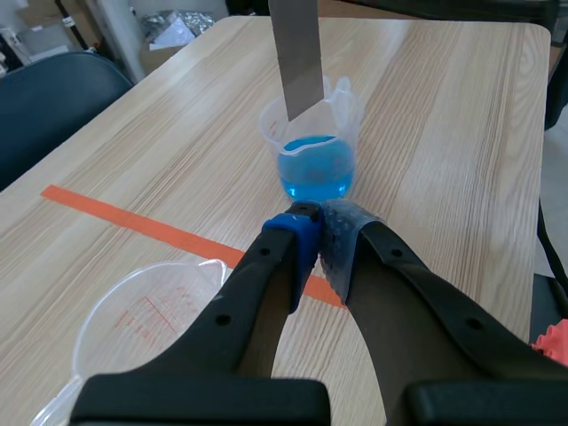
Input: How far does the camera sit from the spot at pixel (91, 60), in centimeters? Number only.
Output: 56.5
Input: Of the spot at pixel (110, 210) and the spot at pixel (138, 322), is the latter farther from the camera?
Output: No
Input: Please verify whether the lens is less than 200 centimeters from the spot at pixel (233, 34).
Output: Yes
